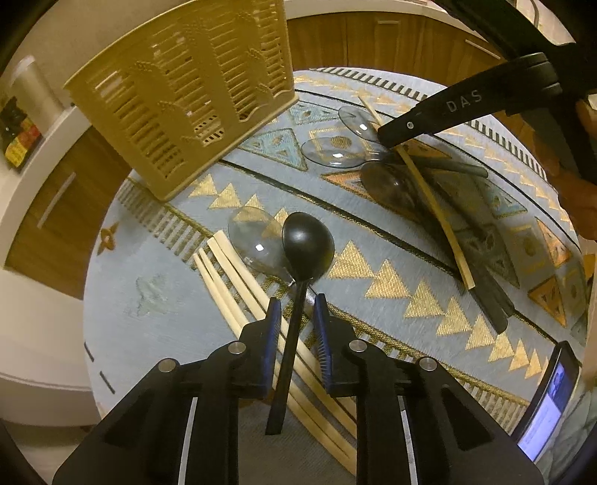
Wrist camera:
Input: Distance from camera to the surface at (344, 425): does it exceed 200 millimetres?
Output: no
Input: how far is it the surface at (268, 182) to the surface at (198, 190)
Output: The distance is about 64 millimetres.
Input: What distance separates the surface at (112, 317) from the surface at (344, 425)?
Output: It's about 204 millimetres.
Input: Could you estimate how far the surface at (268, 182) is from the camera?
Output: Close to 177 millimetres.
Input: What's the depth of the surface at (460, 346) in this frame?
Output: I'd estimate 113 millimetres.
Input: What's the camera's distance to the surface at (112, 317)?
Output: The camera is 148 millimetres from the surface at (112, 317).
